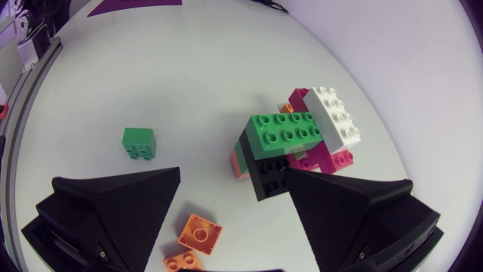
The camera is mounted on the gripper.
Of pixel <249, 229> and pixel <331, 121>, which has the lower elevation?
Pixel <249, 229>.
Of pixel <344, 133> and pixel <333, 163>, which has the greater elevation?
Pixel <344, 133>.
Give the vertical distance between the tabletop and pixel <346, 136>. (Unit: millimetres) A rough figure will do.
About 107 millimeters.
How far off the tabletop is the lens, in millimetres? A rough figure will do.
About 183 millimeters.
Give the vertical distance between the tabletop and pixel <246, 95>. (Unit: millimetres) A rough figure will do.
About 0 millimeters.
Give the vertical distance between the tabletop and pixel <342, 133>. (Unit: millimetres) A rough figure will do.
About 106 millimeters.
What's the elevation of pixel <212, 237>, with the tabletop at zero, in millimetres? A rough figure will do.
About 20 millimeters.
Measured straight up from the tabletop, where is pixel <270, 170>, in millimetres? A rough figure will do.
About 65 millimeters.
